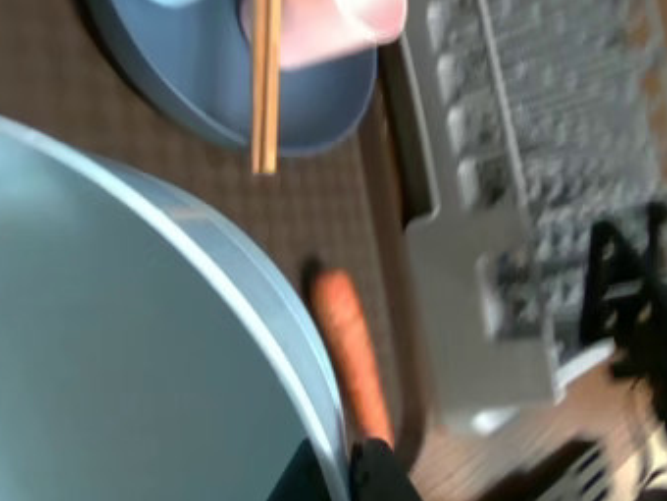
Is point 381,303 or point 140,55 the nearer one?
point 140,55

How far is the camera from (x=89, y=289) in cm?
12.4

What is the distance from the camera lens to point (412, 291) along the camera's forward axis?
49.8 cm

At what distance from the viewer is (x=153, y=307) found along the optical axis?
12.2 cm

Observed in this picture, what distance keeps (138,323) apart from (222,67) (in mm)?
290

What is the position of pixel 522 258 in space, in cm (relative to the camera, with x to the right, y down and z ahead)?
(13.2, 0.5, 44.4)

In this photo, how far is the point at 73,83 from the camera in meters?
0.32

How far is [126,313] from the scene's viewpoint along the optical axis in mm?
124

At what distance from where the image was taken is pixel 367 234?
46.5 centimetres

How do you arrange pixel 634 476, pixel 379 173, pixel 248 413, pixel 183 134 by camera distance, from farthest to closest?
pixel 634 476
pixel 379 173
pixel 183 134
pixel 248 413

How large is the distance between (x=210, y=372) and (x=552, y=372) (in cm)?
36.2

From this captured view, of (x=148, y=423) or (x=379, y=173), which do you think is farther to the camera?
(x=379, y=173)

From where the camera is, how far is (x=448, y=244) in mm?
476

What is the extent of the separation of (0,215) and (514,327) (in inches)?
15.47

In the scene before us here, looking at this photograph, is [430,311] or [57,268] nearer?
[57,268]

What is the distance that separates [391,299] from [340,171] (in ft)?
0.33

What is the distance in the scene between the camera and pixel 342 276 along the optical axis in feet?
1.32

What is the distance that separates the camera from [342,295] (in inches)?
15.60

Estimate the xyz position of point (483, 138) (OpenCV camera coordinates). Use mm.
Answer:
(107, -80, 455)

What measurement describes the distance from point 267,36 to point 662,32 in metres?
0.69

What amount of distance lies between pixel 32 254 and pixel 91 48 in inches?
9.36

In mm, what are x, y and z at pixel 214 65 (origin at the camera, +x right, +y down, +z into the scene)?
(-71, -111, 381)

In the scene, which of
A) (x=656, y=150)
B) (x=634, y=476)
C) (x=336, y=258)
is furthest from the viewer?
(x=656, y=150)
